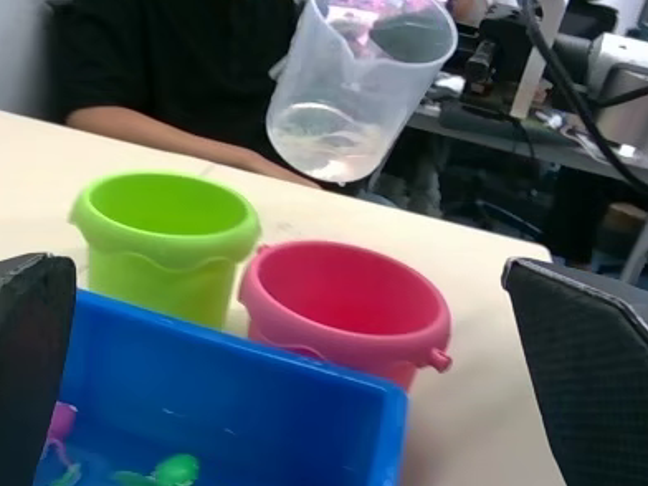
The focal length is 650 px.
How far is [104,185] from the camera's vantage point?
0.416 meters

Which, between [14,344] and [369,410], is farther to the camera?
[369,410]

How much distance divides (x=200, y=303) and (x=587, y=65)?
276mm

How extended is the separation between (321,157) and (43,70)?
2.162 ft

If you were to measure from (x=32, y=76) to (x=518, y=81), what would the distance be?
2.601 feet

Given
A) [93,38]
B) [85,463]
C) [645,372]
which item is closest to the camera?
[645,372]

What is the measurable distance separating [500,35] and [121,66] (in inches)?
27.20

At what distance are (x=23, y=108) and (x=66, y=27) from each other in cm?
13.9

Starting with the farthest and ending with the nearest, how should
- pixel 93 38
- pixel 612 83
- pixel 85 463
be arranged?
pixel 93 38 → pixel 612 83 → pixel 85 463

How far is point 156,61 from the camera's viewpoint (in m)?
1.013

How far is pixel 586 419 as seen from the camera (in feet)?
0.265

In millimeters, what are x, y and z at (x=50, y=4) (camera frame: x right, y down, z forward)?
(-417, -363, 947)

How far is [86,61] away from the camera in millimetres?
915

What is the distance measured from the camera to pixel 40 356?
8.2 centimetres

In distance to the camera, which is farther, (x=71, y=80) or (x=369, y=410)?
(x=71, y=80)

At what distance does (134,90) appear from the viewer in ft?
3.190

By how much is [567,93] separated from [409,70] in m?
0.097

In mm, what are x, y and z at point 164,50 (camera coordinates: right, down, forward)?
(-254, -304, 1002)

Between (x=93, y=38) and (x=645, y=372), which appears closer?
(x=645, y=372)

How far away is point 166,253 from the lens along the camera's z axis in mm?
364

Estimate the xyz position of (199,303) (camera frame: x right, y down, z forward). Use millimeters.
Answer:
(-78, 38, 394)

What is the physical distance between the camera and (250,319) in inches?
13.15

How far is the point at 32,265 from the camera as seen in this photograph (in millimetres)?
82
